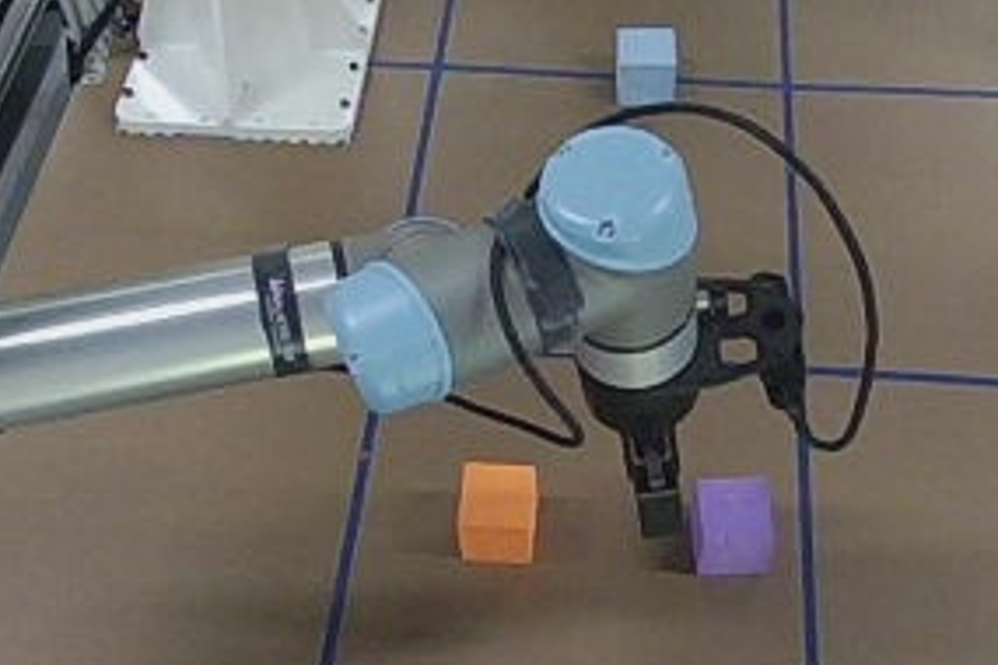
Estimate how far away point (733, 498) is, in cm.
107.9
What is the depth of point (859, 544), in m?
1.126
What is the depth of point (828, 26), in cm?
151.9
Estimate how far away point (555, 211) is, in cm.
63.2
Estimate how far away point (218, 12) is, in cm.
134.8
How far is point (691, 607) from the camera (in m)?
1.091
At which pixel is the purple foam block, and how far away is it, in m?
(733, 516), 1.072 m
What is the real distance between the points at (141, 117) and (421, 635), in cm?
69.0
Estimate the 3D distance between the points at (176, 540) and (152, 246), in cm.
34.7
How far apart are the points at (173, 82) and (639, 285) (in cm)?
95.7
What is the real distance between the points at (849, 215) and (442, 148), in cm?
43.8
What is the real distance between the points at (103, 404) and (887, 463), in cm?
70.7
